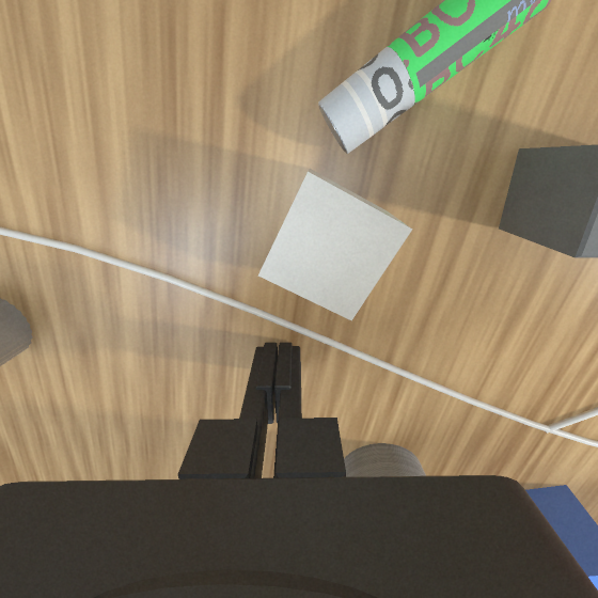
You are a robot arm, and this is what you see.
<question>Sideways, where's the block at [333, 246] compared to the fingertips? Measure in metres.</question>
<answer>Maybe 0.020 m to the right.</answer>
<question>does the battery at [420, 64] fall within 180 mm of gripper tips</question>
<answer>yes</answer>
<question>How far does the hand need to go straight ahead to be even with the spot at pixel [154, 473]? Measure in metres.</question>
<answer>0.010 m more.</answer>
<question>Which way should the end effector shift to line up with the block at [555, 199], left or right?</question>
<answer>Right, I think.</answer>
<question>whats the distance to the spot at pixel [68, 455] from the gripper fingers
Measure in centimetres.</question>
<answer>About 15.3 cm from the spot at pixel [68, 455].</answer>
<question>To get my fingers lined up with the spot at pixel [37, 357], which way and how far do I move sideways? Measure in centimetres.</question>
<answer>12.5 cm to the left, more or less.</answer>
